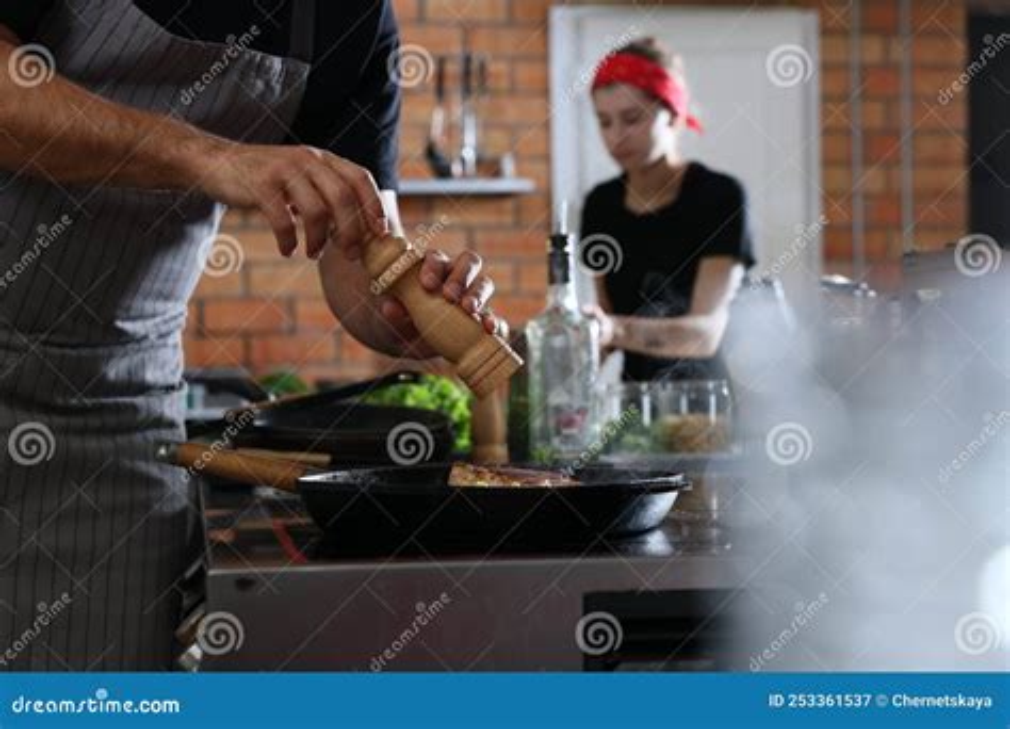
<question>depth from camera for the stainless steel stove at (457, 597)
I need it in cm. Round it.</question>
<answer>191 centimetres from the camera.</answer>
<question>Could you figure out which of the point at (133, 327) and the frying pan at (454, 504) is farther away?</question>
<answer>The point at (133, 327) is more distant.</answer>
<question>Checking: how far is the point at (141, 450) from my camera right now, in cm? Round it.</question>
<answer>It's about 251 centimetres away.</answer>
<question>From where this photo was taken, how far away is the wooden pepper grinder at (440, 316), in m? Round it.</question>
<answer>Close to 1.94 metres.</answer>
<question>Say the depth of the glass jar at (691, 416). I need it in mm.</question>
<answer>The glass jar at (691, 416) sits about 2880 millimetres away.</answer>
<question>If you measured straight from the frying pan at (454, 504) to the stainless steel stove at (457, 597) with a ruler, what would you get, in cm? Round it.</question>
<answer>~8 centimetres</answer>
